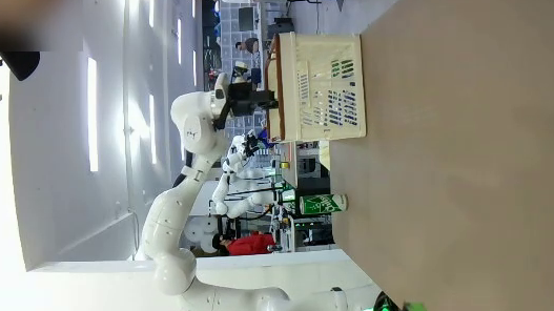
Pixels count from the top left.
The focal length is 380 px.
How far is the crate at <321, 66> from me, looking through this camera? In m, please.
around 0.796 m
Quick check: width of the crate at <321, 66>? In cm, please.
around 17.5 cm
